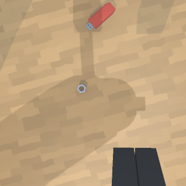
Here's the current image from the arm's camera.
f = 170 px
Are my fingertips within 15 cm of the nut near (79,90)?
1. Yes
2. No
1
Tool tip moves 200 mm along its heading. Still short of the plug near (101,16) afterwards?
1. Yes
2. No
2
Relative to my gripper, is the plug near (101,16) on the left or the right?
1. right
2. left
2
